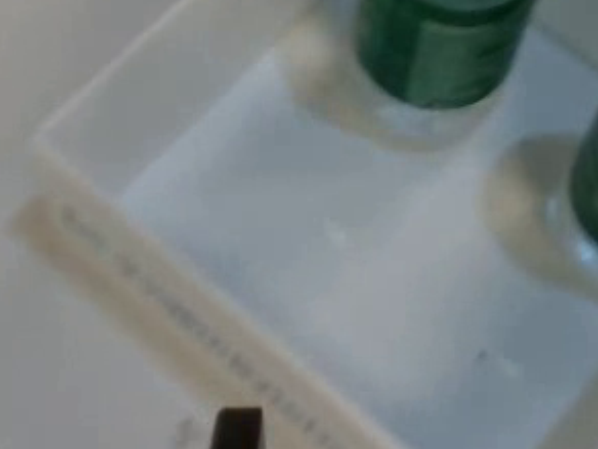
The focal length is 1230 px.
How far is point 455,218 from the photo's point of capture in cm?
46.8

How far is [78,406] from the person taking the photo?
43.4 cm

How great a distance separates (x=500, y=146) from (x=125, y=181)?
0.145 m

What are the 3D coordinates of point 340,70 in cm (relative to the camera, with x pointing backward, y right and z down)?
(-49.3, 1.7, -6.1)

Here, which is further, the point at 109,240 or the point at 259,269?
the point at 259,269

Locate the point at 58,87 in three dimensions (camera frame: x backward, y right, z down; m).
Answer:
(-0.488, -0.094, -0.054)

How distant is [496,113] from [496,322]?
88 millimetres

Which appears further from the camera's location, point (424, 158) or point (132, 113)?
point (424, 158)

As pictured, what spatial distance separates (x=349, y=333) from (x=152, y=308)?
0.236 feet

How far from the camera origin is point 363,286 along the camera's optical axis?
0.455 m

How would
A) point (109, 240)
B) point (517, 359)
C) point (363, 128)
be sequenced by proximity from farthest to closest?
point (363, 128), point (517, 359), point (109, 240)

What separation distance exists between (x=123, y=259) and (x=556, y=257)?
0.162 meters

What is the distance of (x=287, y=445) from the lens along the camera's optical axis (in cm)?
42.8

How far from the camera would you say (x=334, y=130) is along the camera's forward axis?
48.2cm

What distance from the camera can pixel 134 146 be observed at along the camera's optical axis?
448 millimetres

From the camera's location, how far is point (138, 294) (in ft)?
1.413

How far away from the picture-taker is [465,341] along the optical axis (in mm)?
447

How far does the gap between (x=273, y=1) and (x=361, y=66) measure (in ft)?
0.138

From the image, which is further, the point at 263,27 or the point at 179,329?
the point at 263,27

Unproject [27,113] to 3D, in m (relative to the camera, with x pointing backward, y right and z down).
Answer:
(-0.483, -0.105, -0.043)

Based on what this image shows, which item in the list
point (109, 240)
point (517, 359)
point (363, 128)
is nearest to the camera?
point (109, 240)

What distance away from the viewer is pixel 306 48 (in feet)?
1.627

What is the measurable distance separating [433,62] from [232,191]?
9.7 centimetres
